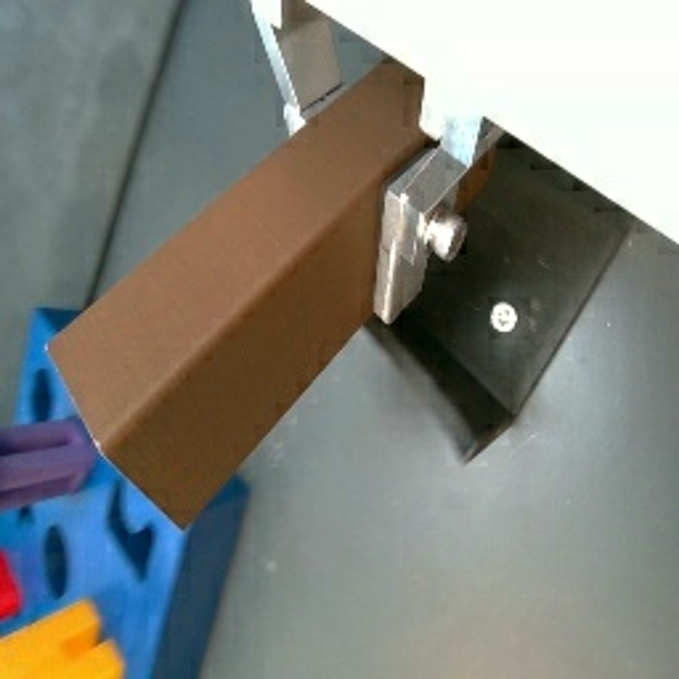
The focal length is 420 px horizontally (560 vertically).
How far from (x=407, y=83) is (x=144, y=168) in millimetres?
287

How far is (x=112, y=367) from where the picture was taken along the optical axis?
9.3 centimetres

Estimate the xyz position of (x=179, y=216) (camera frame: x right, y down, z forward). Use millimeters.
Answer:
(-120, -74, 325)

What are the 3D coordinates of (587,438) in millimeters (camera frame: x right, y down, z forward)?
(110, 31, 176)

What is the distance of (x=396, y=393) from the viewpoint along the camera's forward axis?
22.5 cm

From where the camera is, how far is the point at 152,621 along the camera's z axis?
0.256 meters

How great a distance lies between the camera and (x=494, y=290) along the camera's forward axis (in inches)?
7.53

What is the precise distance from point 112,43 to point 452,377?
324 millimetres

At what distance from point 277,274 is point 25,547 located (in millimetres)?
384

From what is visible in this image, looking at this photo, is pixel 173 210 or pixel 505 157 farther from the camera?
pixel 173 210

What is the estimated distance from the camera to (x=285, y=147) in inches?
4.84

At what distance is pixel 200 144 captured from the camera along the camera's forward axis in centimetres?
31.3

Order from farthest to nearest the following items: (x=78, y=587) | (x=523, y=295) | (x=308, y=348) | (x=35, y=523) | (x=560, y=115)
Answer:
1. (x=35, y=523)
2. (x=78, y=587)
3. (x=523, y=295)
4. (x=308, y=348)
5. (x=560, y=115)

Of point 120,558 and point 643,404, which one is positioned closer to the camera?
point 643,404

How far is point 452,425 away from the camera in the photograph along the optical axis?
0.459 feet

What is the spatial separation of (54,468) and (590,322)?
317 mm

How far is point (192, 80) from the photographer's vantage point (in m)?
0.319

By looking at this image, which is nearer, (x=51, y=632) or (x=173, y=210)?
(x=51, y=632)

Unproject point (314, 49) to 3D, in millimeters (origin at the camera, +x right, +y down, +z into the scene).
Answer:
(-6, -71, 133)

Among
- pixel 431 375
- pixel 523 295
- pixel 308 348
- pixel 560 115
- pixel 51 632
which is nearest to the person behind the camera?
pixel 560 115

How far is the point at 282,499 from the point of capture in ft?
0.872

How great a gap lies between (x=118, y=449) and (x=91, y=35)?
33.1cm

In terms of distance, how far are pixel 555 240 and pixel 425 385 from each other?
0.266 ft
